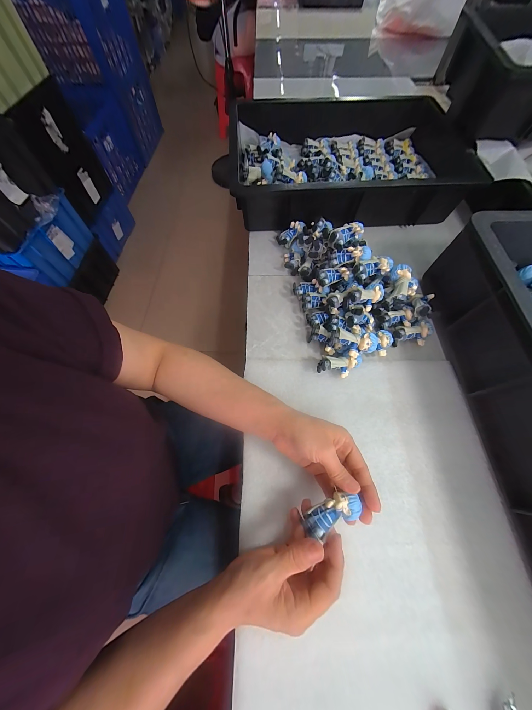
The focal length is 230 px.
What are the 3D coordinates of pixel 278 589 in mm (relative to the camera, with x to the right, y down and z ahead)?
(11, 203, 200)

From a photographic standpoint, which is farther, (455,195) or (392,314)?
(455,195)

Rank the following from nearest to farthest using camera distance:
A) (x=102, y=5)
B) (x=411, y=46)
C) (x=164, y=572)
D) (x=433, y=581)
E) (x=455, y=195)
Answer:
(x=433, y=581) → (x=164, y=572) → (x=455, y=195) → (x=411, y=46) → (x=102, y=5)

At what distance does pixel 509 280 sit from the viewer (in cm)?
27.0

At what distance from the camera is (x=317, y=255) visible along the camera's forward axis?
391mm

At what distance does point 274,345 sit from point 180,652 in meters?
0.332

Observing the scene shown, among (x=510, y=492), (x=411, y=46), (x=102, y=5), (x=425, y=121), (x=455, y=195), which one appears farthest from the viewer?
(x=102, y=5)

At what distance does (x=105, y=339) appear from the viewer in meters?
0.224

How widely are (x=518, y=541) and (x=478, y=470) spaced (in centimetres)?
7.4

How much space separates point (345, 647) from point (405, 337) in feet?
1.199

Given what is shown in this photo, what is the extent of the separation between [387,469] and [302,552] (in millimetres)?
156

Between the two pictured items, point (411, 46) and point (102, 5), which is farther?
point (102, 5)

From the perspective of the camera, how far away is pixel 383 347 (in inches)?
13.56

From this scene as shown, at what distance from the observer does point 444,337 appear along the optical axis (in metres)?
0.361

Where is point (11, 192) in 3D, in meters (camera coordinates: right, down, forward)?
(-0.961, -0.613, 0.870)

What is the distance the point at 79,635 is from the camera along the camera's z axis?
0.175 metres

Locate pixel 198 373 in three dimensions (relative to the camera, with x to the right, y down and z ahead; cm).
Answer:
(-8.7, 2.4, 29.8)

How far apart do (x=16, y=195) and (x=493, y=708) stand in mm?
1641

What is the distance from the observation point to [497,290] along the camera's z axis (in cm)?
28.2

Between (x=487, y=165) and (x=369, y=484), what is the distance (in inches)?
23.32

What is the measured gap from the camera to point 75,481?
6.91 inches

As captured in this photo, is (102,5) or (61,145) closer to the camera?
(61,145)

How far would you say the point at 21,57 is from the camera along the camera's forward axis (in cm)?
86.3
